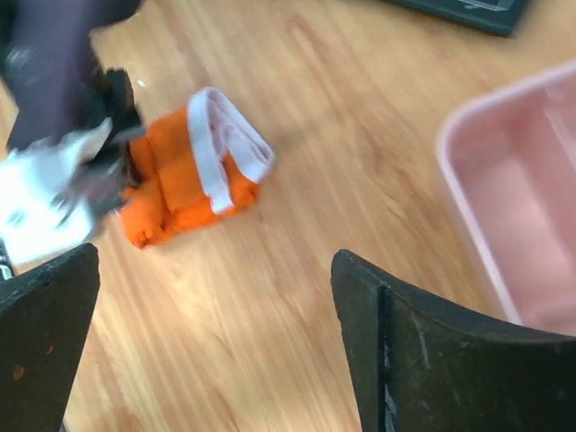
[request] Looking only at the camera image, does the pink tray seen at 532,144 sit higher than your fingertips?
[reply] yes
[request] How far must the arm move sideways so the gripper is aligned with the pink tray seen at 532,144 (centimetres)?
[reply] right by 21.0 centimetres
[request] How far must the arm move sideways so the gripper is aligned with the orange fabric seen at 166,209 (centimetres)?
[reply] left by 4.8 centimetres
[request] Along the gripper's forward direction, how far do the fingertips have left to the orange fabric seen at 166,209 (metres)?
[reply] 0.131 metres
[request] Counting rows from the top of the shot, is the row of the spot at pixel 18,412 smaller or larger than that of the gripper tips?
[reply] larger
